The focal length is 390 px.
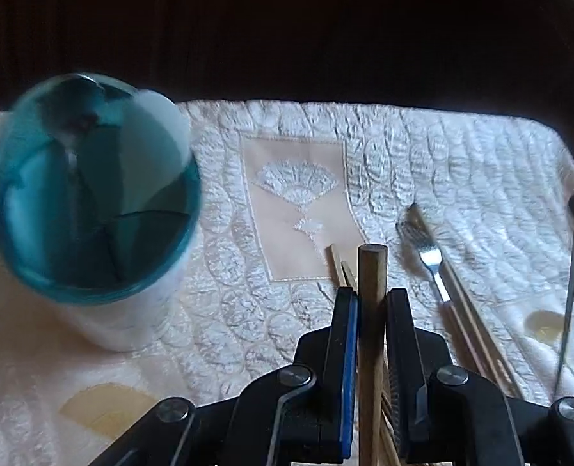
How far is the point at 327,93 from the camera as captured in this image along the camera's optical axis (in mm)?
1076

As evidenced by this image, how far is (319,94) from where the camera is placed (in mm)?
1077

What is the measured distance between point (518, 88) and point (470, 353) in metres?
0.875

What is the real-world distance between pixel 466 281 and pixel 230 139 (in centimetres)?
25.9

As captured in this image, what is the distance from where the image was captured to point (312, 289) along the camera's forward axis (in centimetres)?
31.8

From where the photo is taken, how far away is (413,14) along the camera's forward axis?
893 millimetres

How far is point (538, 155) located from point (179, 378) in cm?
51.9

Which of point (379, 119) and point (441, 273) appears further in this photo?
point (379, 119)

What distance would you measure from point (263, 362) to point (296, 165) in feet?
0.583

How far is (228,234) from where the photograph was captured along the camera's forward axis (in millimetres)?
326

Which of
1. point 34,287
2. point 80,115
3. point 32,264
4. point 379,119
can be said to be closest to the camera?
point 34,287

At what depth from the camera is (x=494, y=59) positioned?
92.2 cm

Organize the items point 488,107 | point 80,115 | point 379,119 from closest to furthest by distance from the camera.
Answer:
point 80,115
point 379,119
point 488,107

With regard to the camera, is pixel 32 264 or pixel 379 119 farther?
pixel 379 119

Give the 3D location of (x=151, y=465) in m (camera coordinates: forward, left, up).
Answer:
(0.062, 0.027, -0.043)

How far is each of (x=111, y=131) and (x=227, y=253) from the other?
0.140 metres

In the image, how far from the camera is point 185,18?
0.786m

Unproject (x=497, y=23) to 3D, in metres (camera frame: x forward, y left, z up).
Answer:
(0.877, -0.569, 0.594)

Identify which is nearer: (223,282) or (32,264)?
(32,264)

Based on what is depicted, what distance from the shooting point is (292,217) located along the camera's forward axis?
13.69 inches

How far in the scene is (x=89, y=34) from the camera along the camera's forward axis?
741mm

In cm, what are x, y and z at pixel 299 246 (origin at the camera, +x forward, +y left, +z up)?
(33.6, -1.0, -1.1)

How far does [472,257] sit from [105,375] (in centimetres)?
35.3
